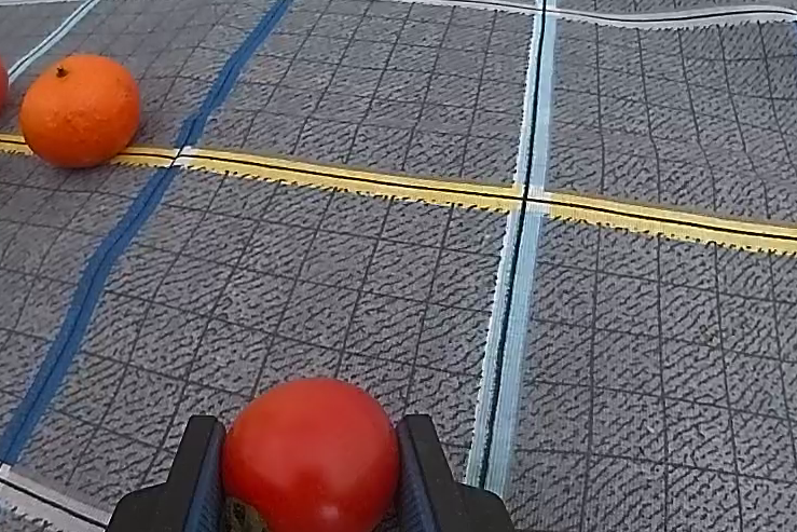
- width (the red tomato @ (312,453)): 30 millimeters
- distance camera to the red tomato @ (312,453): 103 millimeters
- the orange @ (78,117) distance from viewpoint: 187 millimeters
